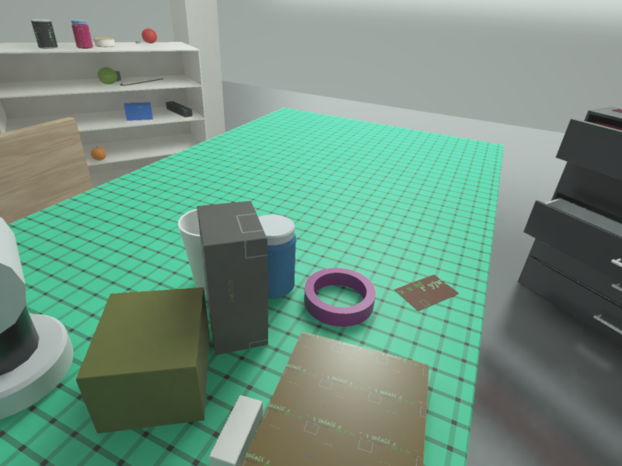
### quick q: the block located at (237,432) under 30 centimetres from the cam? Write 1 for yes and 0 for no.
0

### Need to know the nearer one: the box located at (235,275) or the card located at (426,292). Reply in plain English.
That would be the box.

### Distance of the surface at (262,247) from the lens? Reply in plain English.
Close to 41.3 centimetres.

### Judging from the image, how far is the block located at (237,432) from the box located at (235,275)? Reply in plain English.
About 15.3 centimetres, straight-line.

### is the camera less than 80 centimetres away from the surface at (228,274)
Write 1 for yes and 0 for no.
1

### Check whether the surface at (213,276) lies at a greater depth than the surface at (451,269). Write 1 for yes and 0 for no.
0

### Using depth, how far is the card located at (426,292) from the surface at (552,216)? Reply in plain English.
I get 115.2 centimetres.

